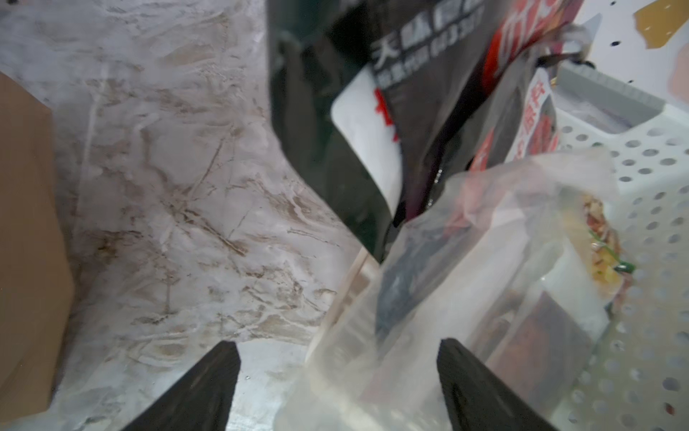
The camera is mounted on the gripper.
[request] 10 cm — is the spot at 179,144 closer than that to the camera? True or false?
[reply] false
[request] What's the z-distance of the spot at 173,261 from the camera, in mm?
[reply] 235 mm
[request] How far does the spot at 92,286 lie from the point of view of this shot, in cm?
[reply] 22.8 cm
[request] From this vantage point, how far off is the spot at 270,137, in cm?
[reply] 26.7 cm
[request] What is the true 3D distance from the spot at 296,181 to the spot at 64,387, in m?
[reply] 0.261 m
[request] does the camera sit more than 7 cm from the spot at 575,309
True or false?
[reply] true
